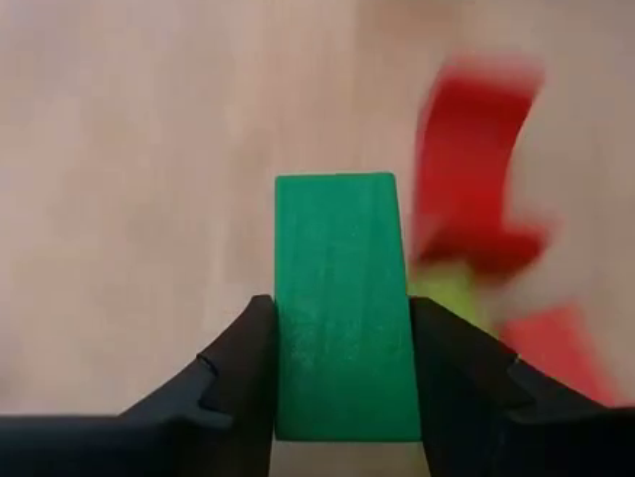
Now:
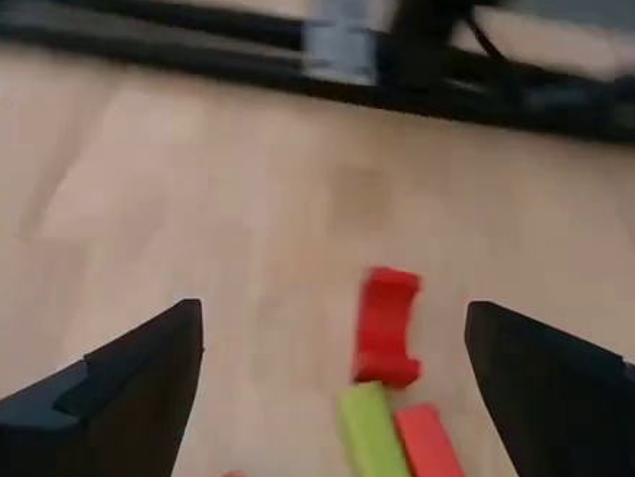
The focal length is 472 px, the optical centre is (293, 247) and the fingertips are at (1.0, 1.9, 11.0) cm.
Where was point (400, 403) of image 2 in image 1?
[505, 302]
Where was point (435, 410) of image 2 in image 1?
[574, 315]
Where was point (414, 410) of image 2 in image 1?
[537, 319]
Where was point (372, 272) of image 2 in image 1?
[452, 66]
